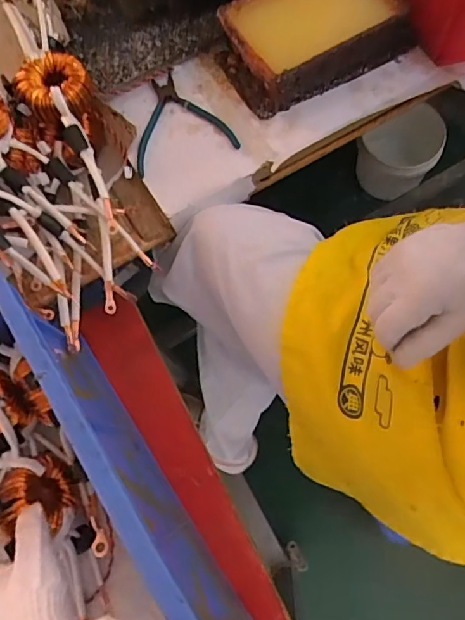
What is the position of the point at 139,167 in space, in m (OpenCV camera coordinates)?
(-0.114, -0.175, 0.614)

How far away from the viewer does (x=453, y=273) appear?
36.9 cm

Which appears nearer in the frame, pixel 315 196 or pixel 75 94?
pixel 75 94

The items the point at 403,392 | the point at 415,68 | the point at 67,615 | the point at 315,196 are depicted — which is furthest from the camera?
the point at 315,196

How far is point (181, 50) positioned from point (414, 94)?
30.9 cm

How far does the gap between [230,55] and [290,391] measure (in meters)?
0.431

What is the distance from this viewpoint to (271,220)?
0.572m

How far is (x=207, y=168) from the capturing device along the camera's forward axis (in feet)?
1.959

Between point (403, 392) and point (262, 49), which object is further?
point (262, 49)

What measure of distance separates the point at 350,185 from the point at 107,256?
980 millimetres

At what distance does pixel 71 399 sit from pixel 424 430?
0.301 m

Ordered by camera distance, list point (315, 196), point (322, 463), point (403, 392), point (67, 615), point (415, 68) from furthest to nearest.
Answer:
1. point (315, 196)
2. point (415, 68)
3. point (322, 463)
4. point (403, 392)
5. point (67, 615)

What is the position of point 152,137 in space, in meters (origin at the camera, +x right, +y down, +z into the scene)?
(-0.098, -0.213, 0.612)

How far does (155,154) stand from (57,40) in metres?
0.186

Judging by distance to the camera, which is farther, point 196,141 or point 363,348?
point 196,141

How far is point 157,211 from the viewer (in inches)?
23.91

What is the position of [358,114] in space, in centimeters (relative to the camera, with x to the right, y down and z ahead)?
(15.5, -24.0, 59.6)

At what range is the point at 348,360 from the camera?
1.606ft

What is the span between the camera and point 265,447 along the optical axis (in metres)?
1.431

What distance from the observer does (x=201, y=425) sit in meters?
0.915

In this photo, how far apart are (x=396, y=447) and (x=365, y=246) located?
0.228 metres

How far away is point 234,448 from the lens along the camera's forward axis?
0.892 meters

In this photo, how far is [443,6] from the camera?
533 mm
